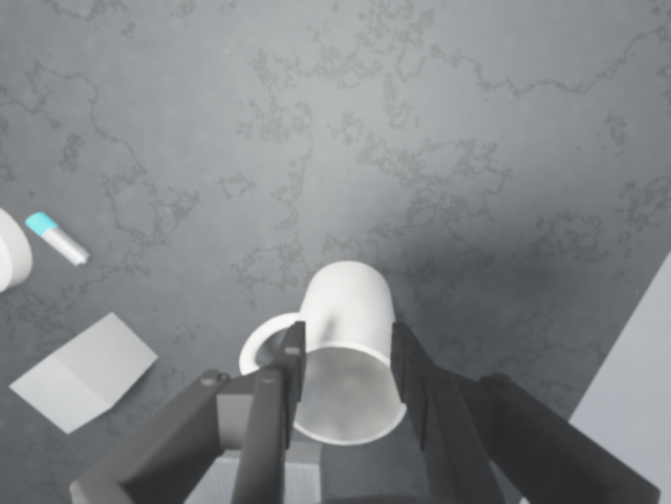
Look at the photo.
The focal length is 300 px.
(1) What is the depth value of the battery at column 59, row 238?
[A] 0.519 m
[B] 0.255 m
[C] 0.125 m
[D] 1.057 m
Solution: B
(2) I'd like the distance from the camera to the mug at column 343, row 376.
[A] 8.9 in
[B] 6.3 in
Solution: A
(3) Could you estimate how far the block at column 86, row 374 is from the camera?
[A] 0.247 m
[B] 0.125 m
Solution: A
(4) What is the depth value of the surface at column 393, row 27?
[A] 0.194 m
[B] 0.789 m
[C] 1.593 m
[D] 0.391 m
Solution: A
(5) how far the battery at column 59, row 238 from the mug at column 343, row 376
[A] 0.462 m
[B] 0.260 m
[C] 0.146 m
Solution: B
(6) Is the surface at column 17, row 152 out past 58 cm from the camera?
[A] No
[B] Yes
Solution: A
